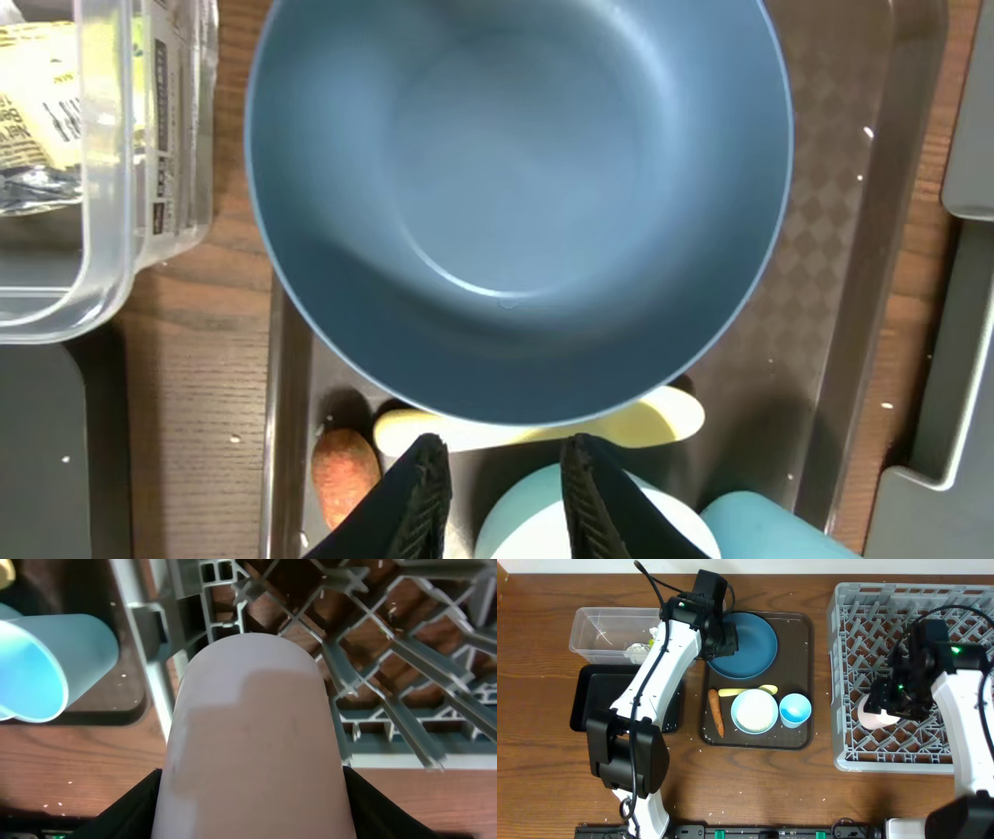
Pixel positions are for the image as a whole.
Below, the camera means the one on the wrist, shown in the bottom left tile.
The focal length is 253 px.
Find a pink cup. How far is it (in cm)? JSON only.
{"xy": [248, 714], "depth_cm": 7.8}
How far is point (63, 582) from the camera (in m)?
0.23
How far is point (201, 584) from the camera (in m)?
0.19
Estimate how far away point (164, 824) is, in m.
0.07
